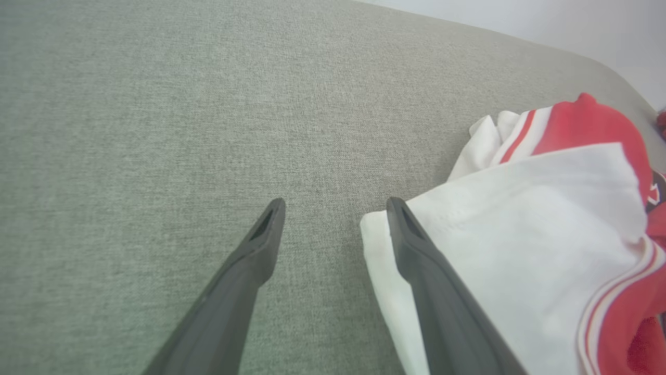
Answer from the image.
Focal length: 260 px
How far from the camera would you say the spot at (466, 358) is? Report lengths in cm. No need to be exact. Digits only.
5
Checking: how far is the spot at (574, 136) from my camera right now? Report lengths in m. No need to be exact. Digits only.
0.14
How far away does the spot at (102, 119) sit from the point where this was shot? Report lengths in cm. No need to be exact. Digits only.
13
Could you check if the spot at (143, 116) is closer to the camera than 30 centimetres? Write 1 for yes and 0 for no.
1
